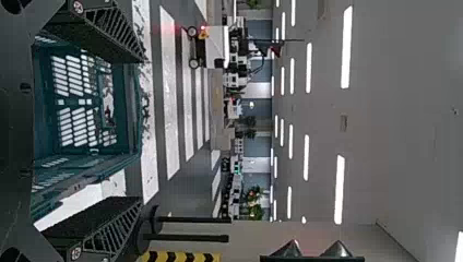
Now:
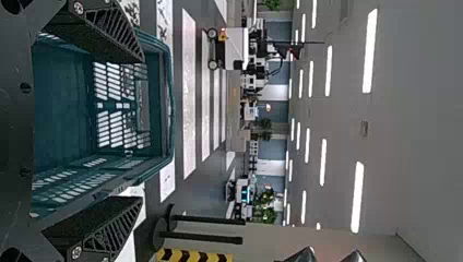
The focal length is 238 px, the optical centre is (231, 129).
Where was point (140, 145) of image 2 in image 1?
[106, 143]
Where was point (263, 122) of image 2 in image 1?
[248, 120]
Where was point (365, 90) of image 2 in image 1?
[343, 85]
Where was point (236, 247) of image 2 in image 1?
[222, 245]
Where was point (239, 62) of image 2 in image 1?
[220, 61]
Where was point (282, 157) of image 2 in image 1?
[267, 154]
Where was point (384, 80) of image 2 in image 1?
[361, 75]
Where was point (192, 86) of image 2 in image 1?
[173, 85]
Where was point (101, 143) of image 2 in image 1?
[63, 142]
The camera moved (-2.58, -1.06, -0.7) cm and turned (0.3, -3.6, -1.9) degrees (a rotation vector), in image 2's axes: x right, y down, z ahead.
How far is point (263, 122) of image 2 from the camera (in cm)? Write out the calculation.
Match in image 1: (248, 120)
Lens distortion: small
Without the rotation = (248, 120) rotated by (-0.3, 3.6, 1.9) degrees = (263, 122)
Disparity in x = 263 - 263 = 0 px, too small to triangulate
Depth ≈ 1401.9 cm
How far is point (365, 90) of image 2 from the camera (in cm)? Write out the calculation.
Match in image 1: (343, 85)
Lens distortion: small
Without the rotation = (343, 85) rotated by (-0.3, 3.6, 1.9) degrees = (363, 89)
Disparity in x = 363 - 365 = -2 px, too small to triangulate
Depth ≈ 380.0 cm
